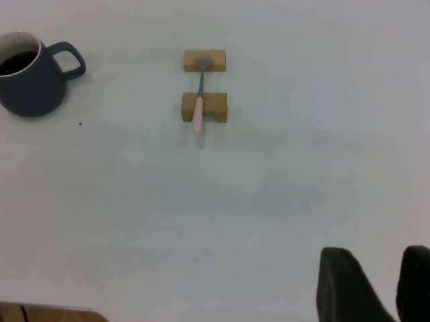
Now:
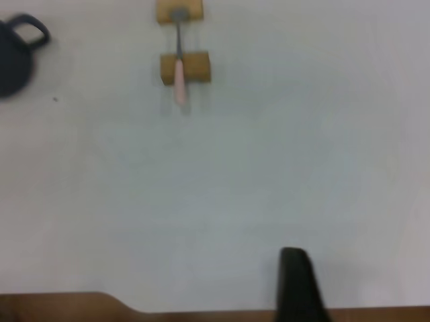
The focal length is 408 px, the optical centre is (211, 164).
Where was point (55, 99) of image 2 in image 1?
[81, 123]
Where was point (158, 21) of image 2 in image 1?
[184, 67]
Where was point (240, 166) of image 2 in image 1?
[247, 197]
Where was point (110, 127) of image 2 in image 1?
[127, 151]
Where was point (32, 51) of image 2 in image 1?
[67, 79]
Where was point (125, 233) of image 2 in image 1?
[126, 251]
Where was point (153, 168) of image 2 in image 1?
[163, 191]
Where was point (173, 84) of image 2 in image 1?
[191, 119]
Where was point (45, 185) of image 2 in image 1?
[55, 197]
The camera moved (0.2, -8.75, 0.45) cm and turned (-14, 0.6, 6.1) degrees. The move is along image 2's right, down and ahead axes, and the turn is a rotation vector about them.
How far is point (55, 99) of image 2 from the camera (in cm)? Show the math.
In image 1: (81, 123)
Lens distortion: small
Corrected for the turn = (81, 123) rotated by (14, -0.6, -6.1) degrees = (60, 33)
Disparity in y = 33 − 99 = -66 px
Pixels from centre = 33 − 164 = -131 px
Depth = (focal length × move down − pixels from centre × move ahead) ÷ disparity = (408 × (-8.75) − (-131) × 0.45) ÷ (-66) = (-3570 − (-58.95)) ÷ (-66) = -3511.05 ÷ (-66) = 53.2 cm
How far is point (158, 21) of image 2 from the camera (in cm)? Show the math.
In image 1: (184, 67)
Lens distortion: small
Corrected for the turn = (184, 67) rotated by (14, -0.6, -6.1) degrees = (160, -43)
Disparity in y = -43 − 21 = -64 px
Pixels from centre = -43 − 164 = -207 px
Depth = (focal length × move down − pixels from centre × move ahead) ÷ disparity = (408 × (-8.75) − (-207) × 0.45) ÷ (-64) = (-3570 − (-93.15)) ÷ (-64) = -3476.85 ÷ (-64) = 54.3 cm
